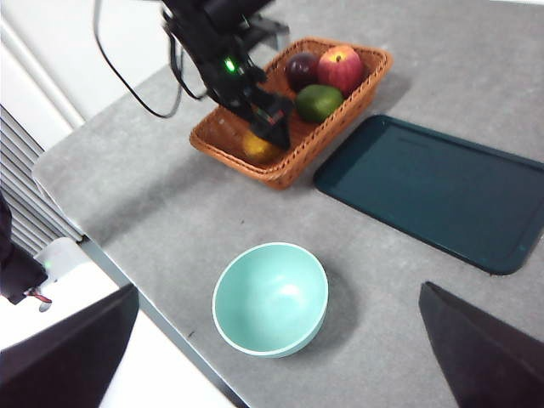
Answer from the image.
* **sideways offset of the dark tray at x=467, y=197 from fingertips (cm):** 22.3 right
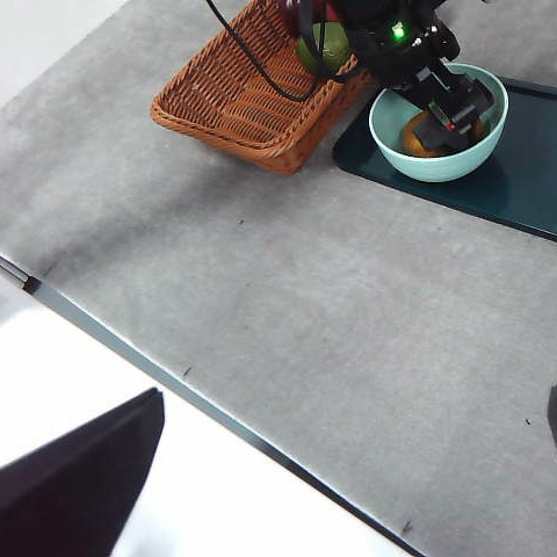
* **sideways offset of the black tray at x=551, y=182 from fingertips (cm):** 16.9 right
